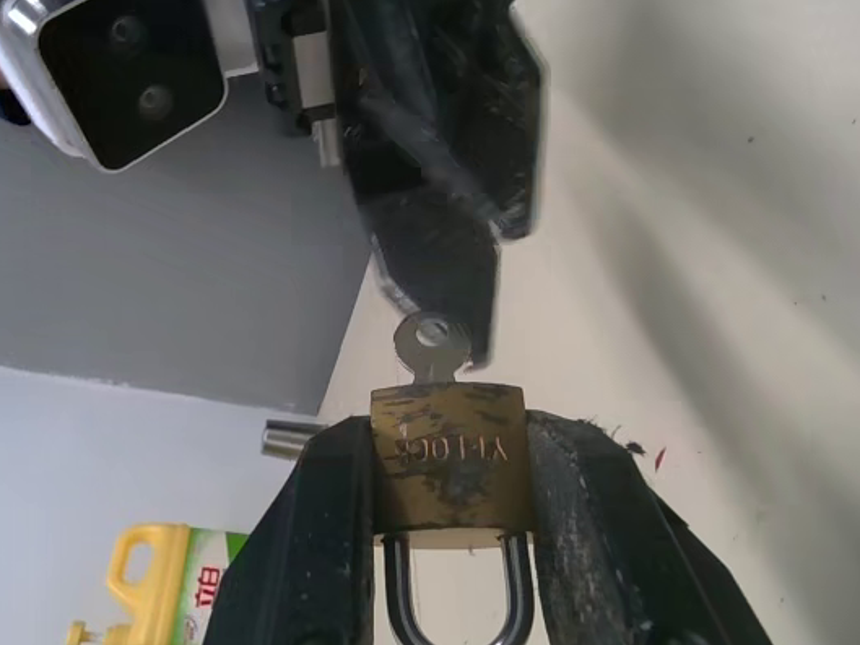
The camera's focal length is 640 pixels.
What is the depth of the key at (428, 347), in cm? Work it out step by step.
Actual span ≈ 1.3 cm
Opposite edges: (395, 347), (470, 347)
Span in the image = 470 − 395 = 75 px
Distance = focal length × actual span ÷ span in the image = 640 × 1.3 ÷ 75 = 11.1 cm
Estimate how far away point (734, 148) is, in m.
0.170
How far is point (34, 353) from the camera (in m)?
0.857
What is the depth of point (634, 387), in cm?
20.0
